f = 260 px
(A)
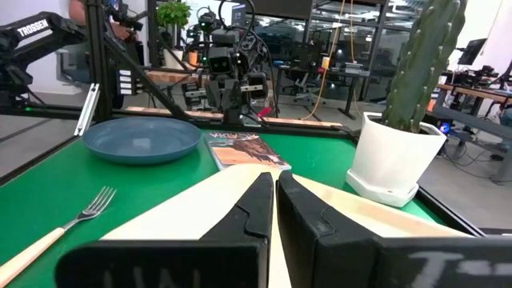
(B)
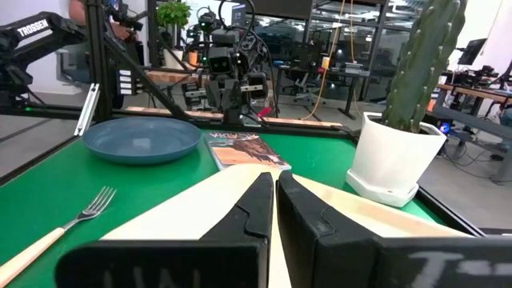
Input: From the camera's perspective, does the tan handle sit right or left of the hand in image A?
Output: left
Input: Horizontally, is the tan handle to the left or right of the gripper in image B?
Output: left
